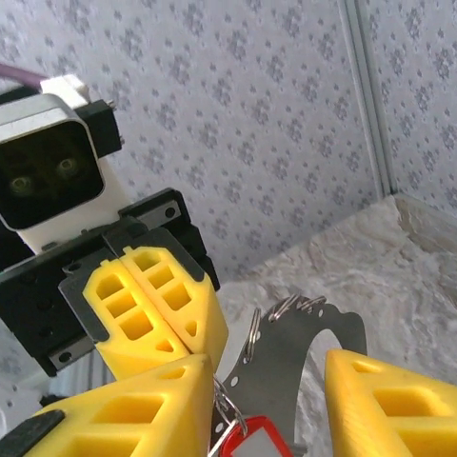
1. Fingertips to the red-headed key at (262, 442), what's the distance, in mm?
56
